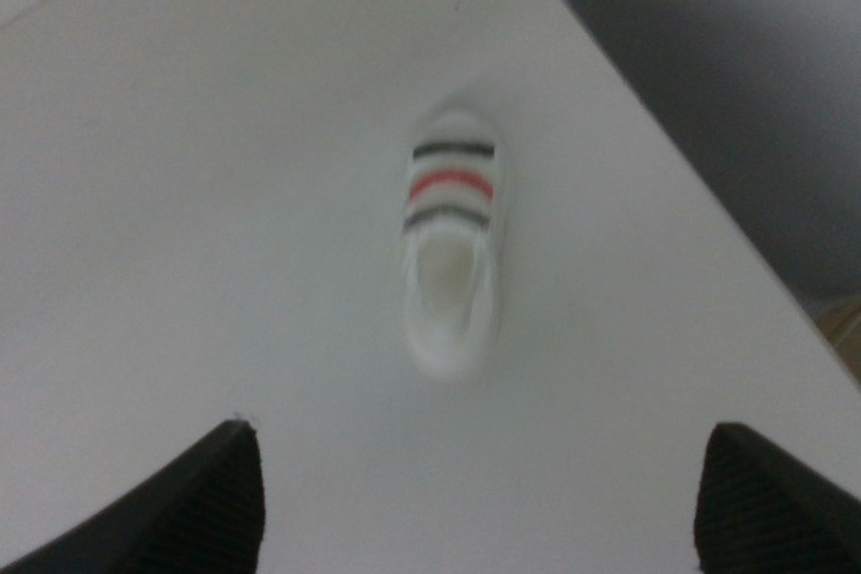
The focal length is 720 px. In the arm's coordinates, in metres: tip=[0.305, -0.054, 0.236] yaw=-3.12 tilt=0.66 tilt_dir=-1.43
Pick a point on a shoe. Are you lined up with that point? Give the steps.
Shoe: pixel (450, 239)
Going straight down, the gripper lands at: (495, 507)
Error right in the image ~ -0.017 m
Error up in the image ~ 0.115 m
Image right, in the arm's axes = (cos(yaw), sin(yaw)) = (cos(-3.12), sin(-3.12)) = (-1.000, -0.022)
Image up, in the arm's axes = (-sin(yaw), cos(yaw)) = (0.022, -1.000)
Move = error right * image right + error up * image up = -0.017 * (-1.000, -0.022) + 0.115 * (0.022, -1.000) = (0.020, -0.115) m
New position = tip + move = (0.305, -0.054) + (0.020, -0.115) = (0.325, -0.169) m
Length of the move = sqrt(0.020**2 + (-0.115)**2) = 0.117 m
Lined up (within 0.02 m)? 0.117 >= 0.02, so no
